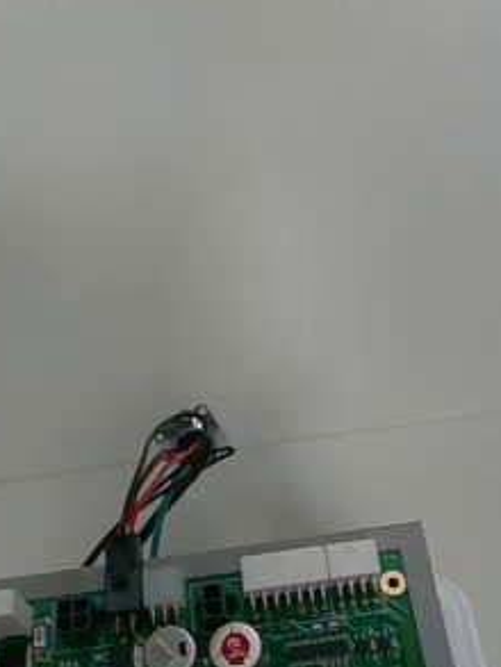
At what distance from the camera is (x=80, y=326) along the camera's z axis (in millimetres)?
611

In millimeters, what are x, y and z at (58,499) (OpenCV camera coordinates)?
(-115, 100, 535)

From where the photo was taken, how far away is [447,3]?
30.85 inches

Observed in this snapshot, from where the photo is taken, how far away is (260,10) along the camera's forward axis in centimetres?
80.2

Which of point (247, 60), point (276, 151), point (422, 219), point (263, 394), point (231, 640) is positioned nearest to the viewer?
point (231, 640)

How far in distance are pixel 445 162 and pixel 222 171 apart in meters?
0.167

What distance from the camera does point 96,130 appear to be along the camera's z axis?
2.388 ft

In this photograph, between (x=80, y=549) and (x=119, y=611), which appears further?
(x=80, y=549)

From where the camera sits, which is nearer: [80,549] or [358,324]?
[80,549]

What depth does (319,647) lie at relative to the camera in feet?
1.028

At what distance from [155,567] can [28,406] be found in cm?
27.1

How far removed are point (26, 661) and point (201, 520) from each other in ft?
0.667

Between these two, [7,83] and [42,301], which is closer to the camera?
[42,301]

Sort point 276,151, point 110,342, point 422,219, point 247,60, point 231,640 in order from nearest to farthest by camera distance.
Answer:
1. point 231,640
2. point 110,342
3. point 422,219
4. point 276,151
5. point 247,60

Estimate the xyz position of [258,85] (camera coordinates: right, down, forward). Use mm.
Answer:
(7, -204, 743)

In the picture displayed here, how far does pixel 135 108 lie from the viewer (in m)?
0.740

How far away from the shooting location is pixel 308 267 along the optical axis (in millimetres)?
624

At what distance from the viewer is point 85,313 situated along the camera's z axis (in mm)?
618

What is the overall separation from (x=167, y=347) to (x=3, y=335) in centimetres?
11.6

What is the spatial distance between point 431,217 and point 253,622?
39.3 centimetres

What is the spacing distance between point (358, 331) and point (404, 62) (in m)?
0.276

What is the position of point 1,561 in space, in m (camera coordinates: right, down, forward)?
(-0.144, 0.132, 0.514)

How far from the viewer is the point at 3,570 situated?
1.675ft
